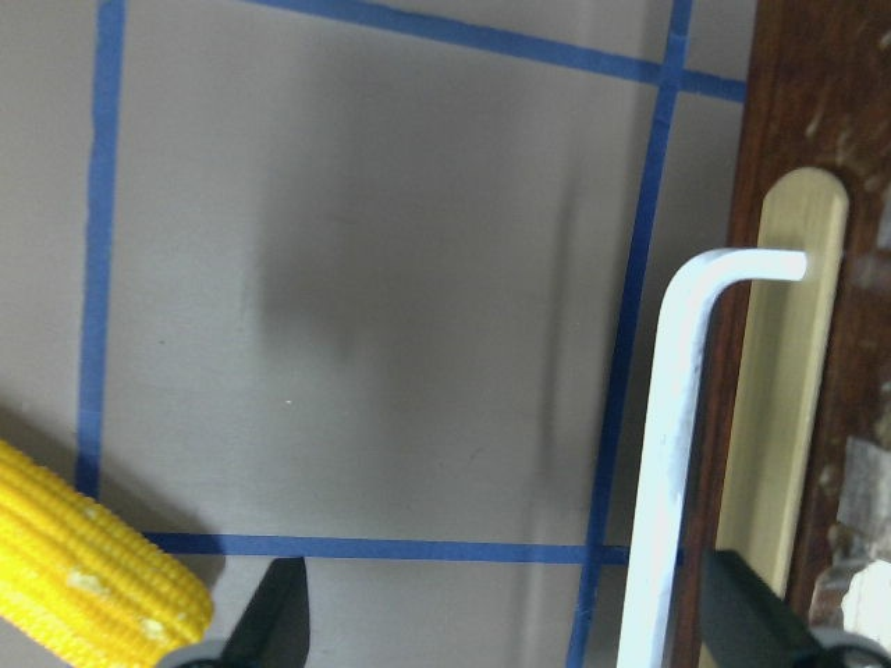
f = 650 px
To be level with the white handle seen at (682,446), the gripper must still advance 0.6in.
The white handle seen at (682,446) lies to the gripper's right.
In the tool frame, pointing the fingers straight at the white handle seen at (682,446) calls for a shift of 1.9in right and 1.1in up.
